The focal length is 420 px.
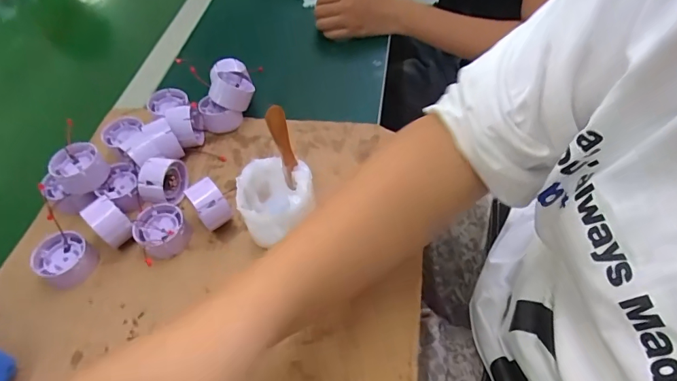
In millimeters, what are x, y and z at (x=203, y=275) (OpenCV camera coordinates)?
(-124, 78, 387)

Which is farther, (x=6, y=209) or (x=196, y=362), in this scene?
(x=6, y=209)

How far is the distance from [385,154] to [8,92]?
1.762 m

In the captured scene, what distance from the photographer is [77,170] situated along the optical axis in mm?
404

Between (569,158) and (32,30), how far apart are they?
1556 millimetres

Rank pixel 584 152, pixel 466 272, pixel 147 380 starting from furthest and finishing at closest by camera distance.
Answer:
pixel 466 272
pixel 584 152
pixel 147 380

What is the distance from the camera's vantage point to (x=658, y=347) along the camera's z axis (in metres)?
0.234

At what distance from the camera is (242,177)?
0.372 metres

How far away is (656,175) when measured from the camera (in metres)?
0.222

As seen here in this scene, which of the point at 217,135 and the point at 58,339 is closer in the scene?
the point at 58,339

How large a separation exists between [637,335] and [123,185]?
1.475ft

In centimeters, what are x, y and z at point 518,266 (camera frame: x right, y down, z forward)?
(19.6, 8.2, 45.8)

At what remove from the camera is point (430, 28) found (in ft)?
1.997

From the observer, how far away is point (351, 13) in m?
0.573

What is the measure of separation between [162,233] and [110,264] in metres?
0.060

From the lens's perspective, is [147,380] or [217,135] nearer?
[147,380]

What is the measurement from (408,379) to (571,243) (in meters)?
0.162

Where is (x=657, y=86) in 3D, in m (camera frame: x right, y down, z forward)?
(0.159, -0.052, 0.211)

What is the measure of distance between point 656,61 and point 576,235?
121mm

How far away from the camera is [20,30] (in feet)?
4.165

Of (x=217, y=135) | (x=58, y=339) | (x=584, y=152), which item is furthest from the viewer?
(x=217, y=135)

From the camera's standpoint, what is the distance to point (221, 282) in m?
0.385

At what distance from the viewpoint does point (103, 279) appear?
1.288 feet
